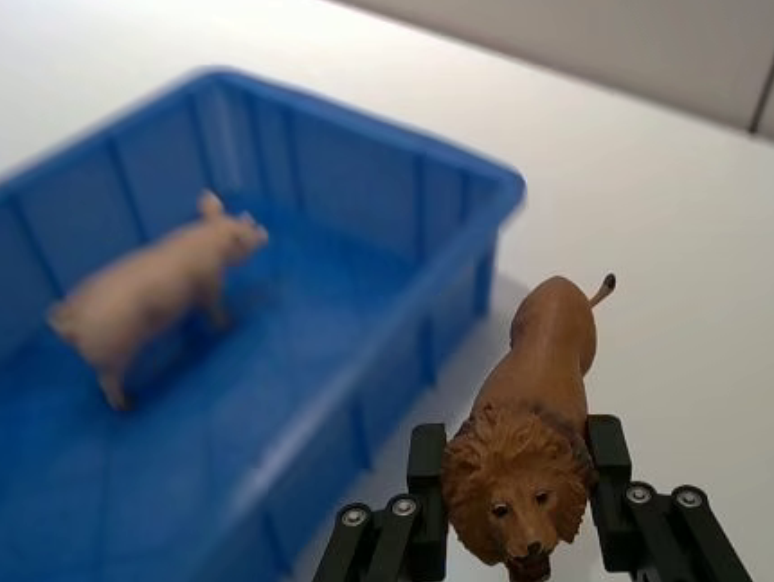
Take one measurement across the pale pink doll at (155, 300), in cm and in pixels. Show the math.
True span ≈ 8.9 cm
Edges: (84, 360), (253, 219)
Span in pixels = √((253 - 84)² + (360 - 219)²) = 220 px
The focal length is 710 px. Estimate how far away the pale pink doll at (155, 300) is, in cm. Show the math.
Depth = focal length × true span / span in pixels = 710 × 8.9 / 220 = 28.7 cm
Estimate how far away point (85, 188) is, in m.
0.300
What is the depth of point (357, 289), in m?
0.342
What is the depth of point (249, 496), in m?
0.189
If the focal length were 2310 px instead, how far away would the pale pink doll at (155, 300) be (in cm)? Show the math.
Depth = focal length × true span / span in pixels = 2310 × 8.9 / 220 = 93.5 cm
